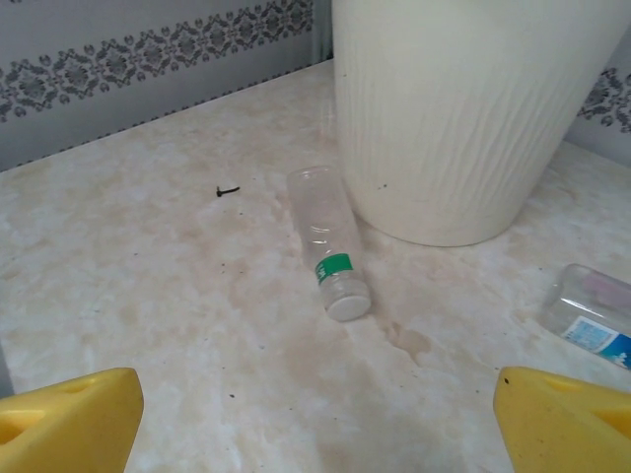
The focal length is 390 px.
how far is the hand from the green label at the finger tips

About 247 millimeters straight-line.

